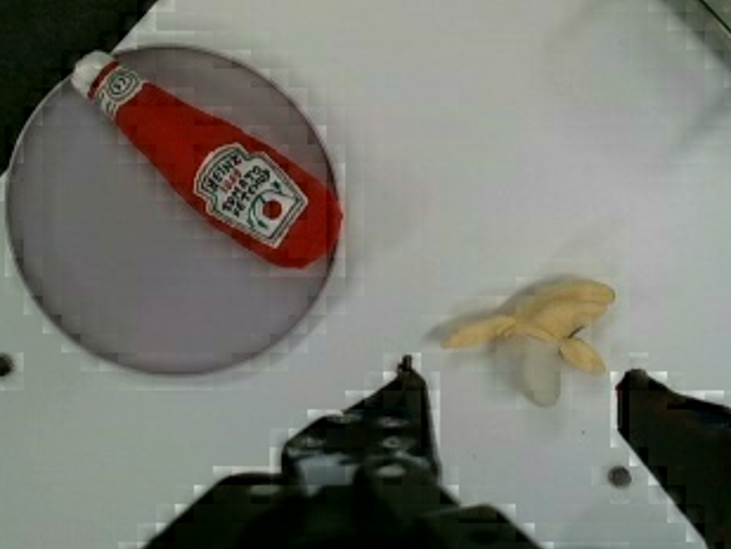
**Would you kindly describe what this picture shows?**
A black gripper is over a white surface with a toy peeled banana between its jaws, and a red ketchup bottle lies on a round greyish plate to the left.

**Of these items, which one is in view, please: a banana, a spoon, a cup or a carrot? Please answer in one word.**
Banana

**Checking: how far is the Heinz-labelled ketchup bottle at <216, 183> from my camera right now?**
roughly 50.5 centimeters

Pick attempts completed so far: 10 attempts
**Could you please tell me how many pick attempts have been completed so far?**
10 attempts

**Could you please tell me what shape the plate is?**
Round

